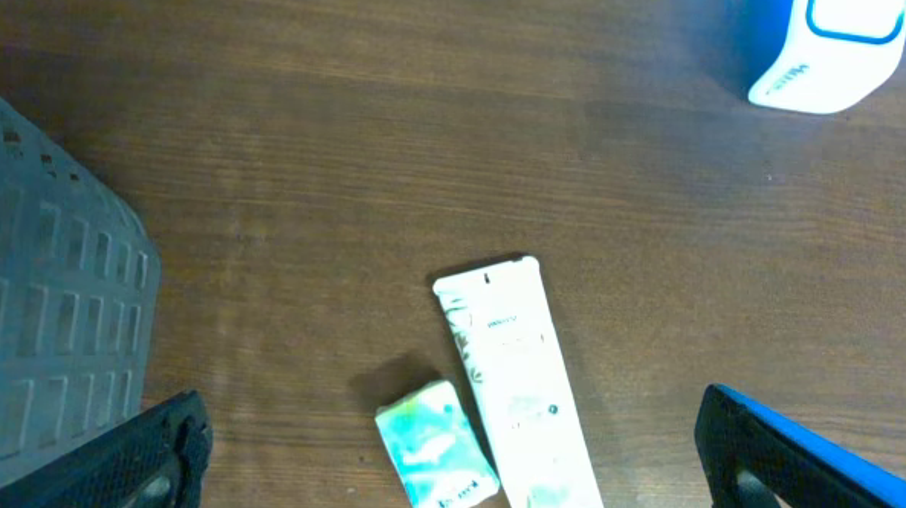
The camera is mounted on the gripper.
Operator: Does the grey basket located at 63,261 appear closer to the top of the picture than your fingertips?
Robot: yes
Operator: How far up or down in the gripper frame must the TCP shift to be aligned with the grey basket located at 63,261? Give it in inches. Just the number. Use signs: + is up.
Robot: -1.2
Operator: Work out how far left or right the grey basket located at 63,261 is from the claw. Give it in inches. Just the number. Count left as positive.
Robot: +6.8
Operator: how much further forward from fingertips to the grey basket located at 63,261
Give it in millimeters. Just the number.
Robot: 117
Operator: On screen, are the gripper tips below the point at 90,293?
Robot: yes
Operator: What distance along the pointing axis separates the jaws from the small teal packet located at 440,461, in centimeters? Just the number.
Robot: 14.1
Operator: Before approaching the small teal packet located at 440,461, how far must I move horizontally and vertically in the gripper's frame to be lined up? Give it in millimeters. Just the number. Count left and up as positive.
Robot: [+10, -182]
